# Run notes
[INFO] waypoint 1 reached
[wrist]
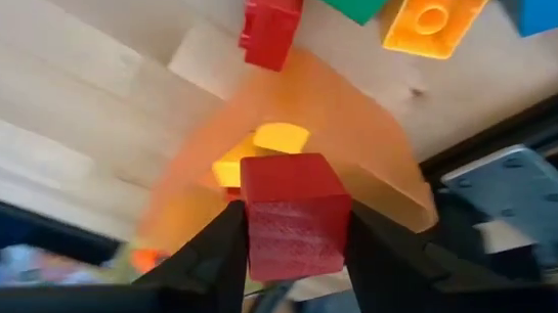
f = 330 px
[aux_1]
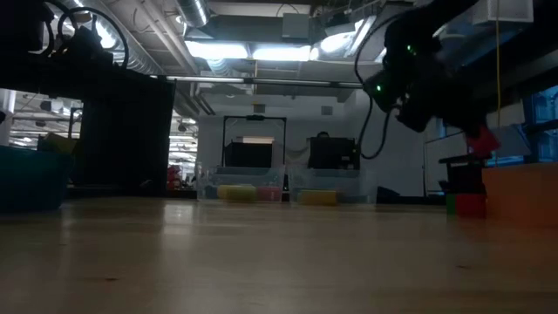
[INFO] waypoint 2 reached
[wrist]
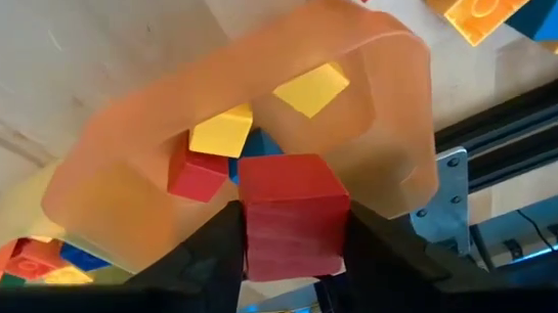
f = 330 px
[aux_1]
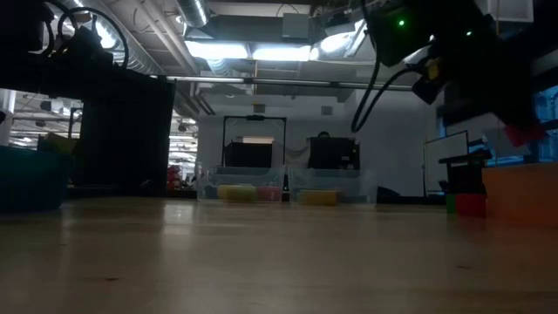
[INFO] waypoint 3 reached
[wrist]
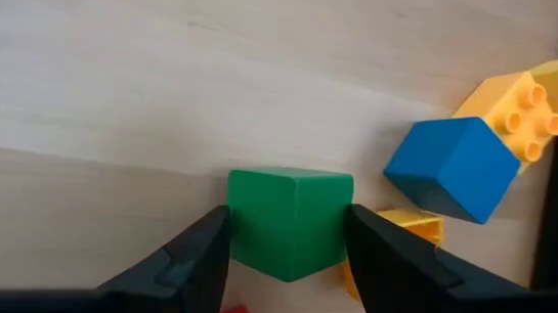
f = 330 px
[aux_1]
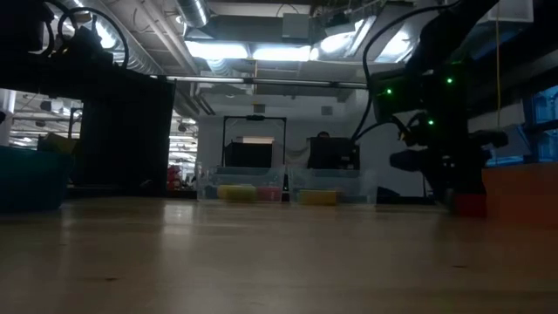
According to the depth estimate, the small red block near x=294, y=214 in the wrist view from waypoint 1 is 9 cm from the camera.
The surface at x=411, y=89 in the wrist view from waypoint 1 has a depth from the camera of 21 cm.
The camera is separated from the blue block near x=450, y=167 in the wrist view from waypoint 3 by 12 cm.
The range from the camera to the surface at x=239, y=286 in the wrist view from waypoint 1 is 9 cm.
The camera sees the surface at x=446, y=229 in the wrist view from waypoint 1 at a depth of 23 cm.
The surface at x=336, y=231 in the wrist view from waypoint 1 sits 10 cm from the camera.
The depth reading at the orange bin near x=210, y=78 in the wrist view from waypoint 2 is 17 cm.
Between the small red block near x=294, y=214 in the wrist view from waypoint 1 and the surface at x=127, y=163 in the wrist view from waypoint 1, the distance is 25 cm.
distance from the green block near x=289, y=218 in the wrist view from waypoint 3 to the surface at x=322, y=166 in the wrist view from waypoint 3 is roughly 5 cm
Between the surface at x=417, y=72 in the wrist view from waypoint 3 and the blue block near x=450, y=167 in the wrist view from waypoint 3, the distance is 5 cm.
